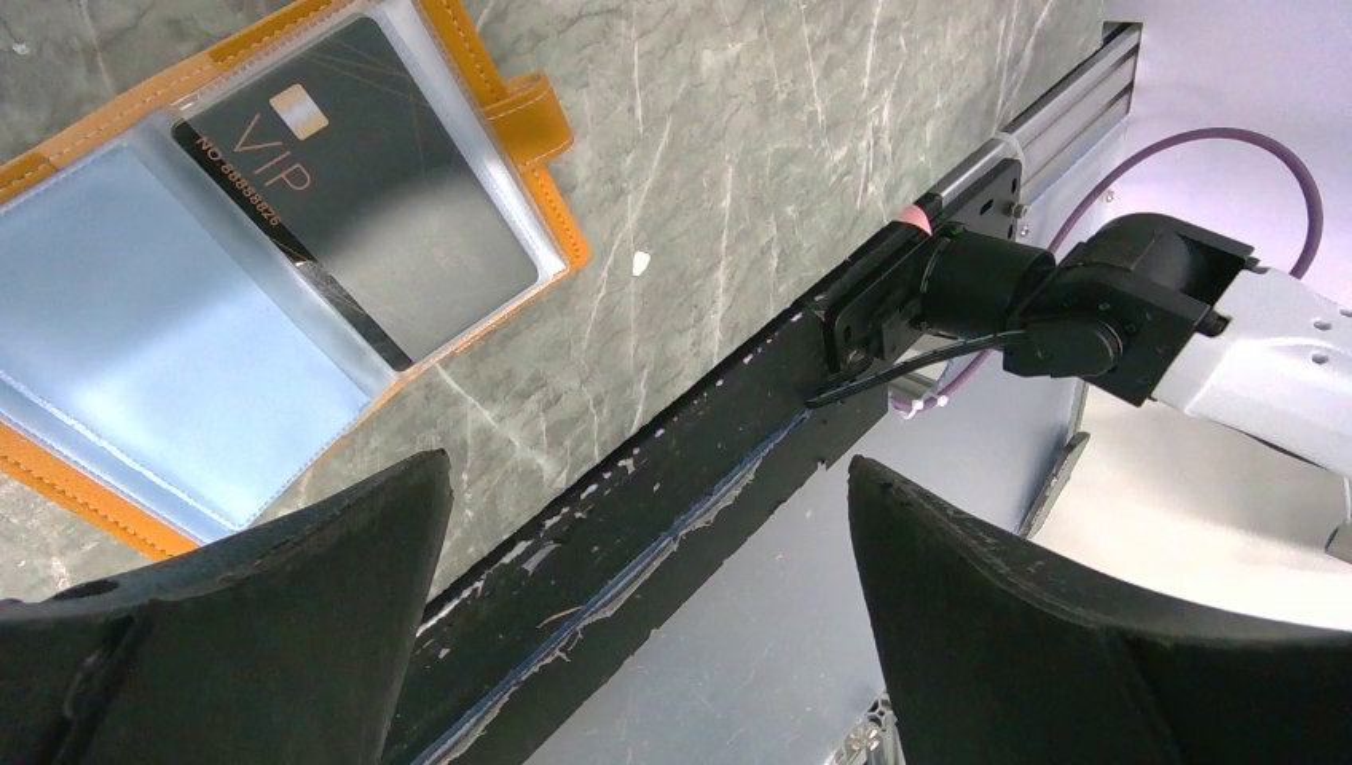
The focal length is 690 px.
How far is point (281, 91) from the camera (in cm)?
16.3
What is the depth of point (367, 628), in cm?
10.9
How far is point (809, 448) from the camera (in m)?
0.41
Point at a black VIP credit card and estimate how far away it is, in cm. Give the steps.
Pixel: (321, 144)
Edges: (269, 70), (446, 341)
Span in pixels = √((446 - 269)² + (341 - 70)²) = 324 px
Physical span ≈ 8.6 cm
Distance = focal length · physical span / span in pixels = 690 · 8.6 / 324 = 18.3 cm
